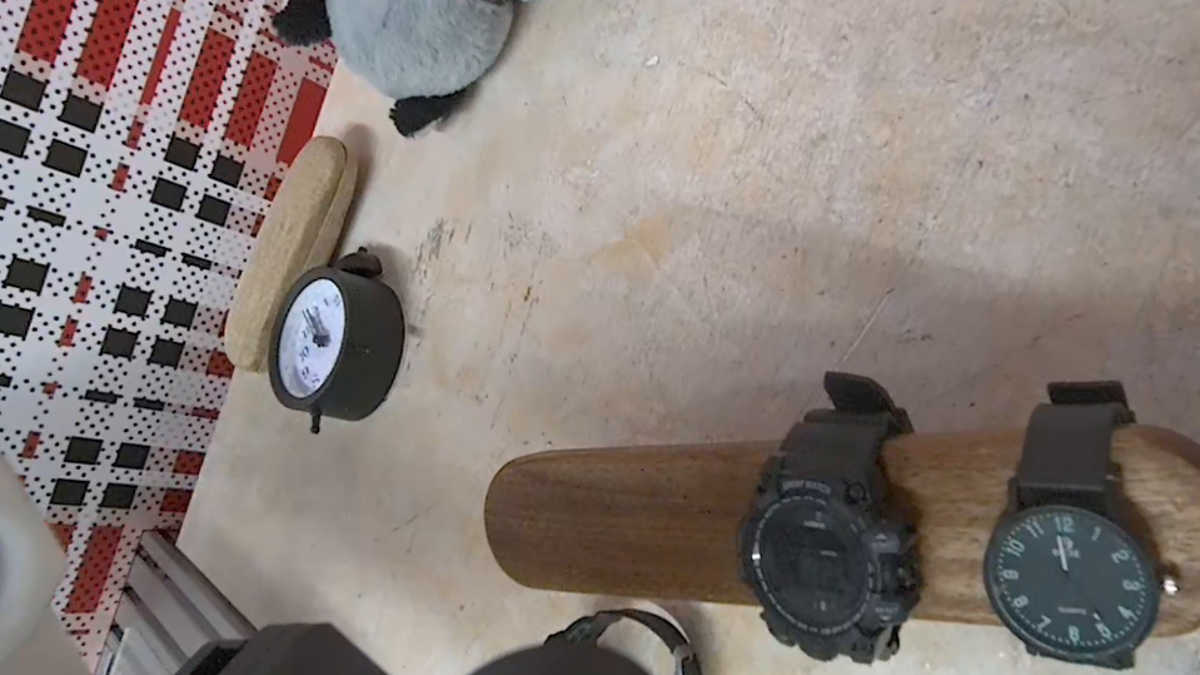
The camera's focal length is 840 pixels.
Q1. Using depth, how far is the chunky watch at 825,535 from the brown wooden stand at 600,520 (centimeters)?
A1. As the crow flies, the chunky watch at 825,535 to the brown wooden stand at 600,520 is 9.7 centimeters.

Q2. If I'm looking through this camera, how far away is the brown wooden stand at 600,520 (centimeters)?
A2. The distance between the lens and the brown wooden stand at 600,520 is 30.7 centimeters.

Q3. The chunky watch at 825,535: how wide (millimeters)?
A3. The chunky watch at 825,535 measures 47 millimeters across.

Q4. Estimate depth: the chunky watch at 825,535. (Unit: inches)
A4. Looking through the camera, the chunky watch at 825,535 is about 9.5 inches away.

